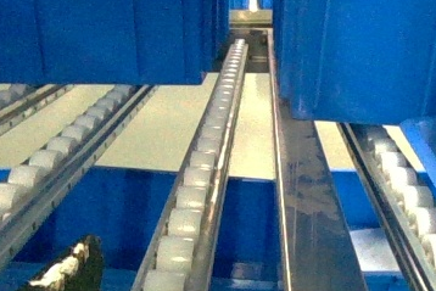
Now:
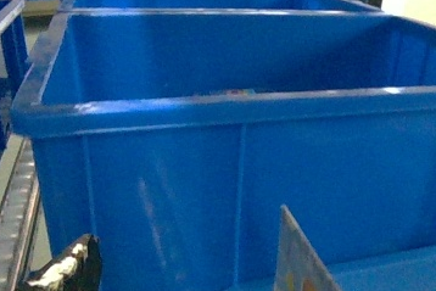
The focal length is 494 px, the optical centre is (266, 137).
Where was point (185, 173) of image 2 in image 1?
out of view
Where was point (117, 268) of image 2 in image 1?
[334, 74]
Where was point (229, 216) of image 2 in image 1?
[428, 43]
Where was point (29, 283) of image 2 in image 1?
on the gripper
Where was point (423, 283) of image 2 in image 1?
out of view
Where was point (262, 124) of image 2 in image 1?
out of view
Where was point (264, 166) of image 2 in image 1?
out of view
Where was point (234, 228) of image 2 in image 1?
[430, 56]
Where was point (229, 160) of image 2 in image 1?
out of view
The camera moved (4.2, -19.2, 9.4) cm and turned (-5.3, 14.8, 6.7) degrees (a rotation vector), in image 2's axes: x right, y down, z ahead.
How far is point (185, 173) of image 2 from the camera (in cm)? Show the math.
In image 1: out of view, so can't triangulate
Depth by eye: about 32.8 cm
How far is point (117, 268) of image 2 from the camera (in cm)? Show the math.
In image 1: (334, 74)
Lens distortion: small
Without the rotation = (334, 74) rotated by (5.3, -14.8, -6.7) degrees = (195, 27)
Shift in y = 27 - 268 = -241 px
Pixels from centre = 27 - 137 = -110 px
Depth = (focal length * move down - pixels from centre * move ahead) / shift = (494 * (-19.2) - (-110) * 9.4) / (-241) = (-9484.8 - (-1034)) / (-241) = -8450.8 / (-241) = 35.1 cm
